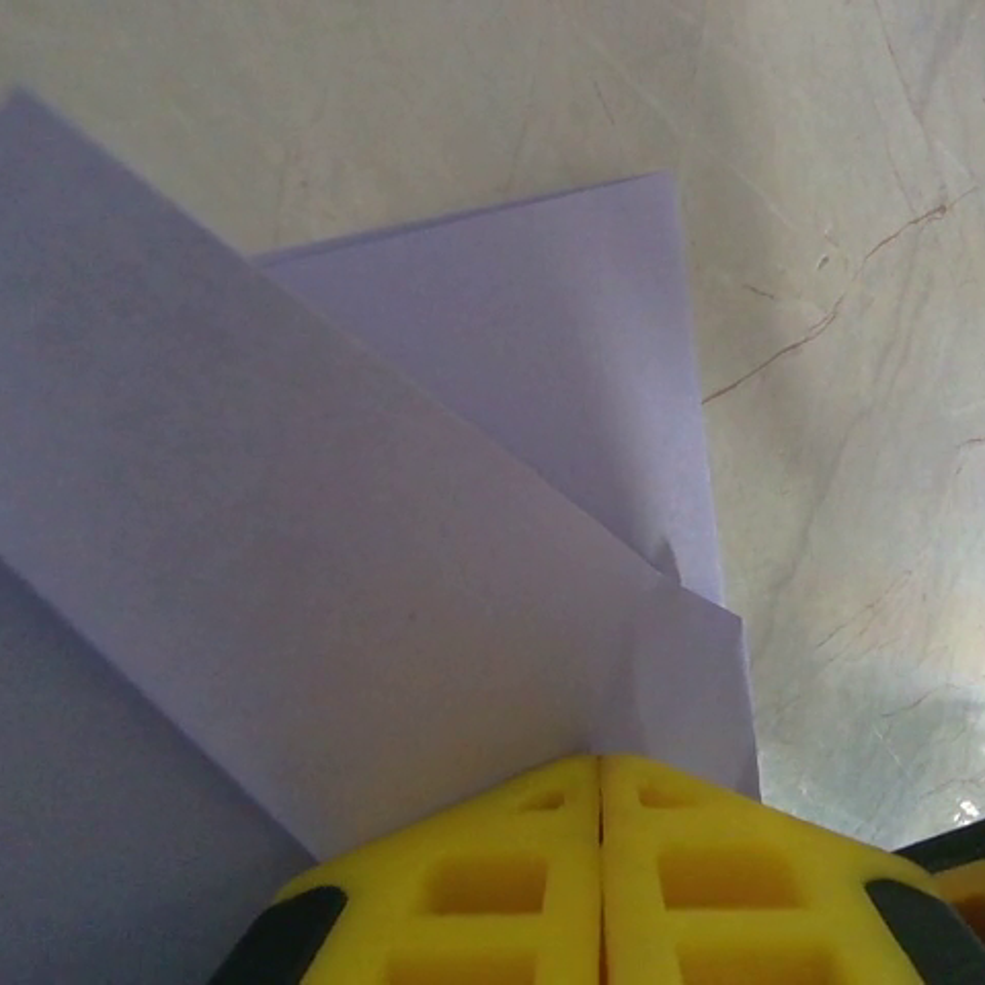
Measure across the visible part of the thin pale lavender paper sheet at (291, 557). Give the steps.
True size ~ 3.3 cm
Endpoints: (173, 719), (416, 388)
Apparent size = sqrt((416 - 173)**2 + (719 - 388)**2) = 411 px
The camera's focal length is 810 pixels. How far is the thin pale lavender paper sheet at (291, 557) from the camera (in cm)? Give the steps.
Depth = focal length * true size / apparent size = 810 * 3.3 / 411 = 6.5 cm
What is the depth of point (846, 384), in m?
0.120
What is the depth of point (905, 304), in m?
0.129
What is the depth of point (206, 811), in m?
0.064
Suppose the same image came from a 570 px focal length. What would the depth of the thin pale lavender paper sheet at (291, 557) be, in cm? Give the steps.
Depth = focal length * true size / apparent size = 570 * 3.3 / 411 = 4.6 cm
